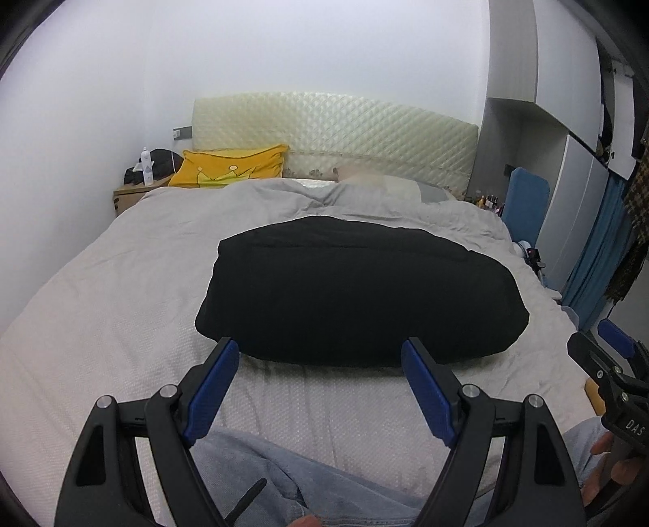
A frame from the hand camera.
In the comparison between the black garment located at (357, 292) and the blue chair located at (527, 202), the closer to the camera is the black garment.
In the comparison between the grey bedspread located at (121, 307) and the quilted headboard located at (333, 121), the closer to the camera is the grey bedspread.
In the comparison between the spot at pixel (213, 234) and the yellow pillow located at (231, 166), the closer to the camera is the spot at pixel (213, 234).
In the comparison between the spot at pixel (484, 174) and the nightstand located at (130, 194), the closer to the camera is the nightstand located at (130, 194).
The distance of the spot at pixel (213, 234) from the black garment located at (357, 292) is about 0.563m.
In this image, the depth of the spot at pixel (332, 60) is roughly 1.080m.
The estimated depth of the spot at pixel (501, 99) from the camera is 0.925m.
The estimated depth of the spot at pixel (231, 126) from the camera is 1.241m.
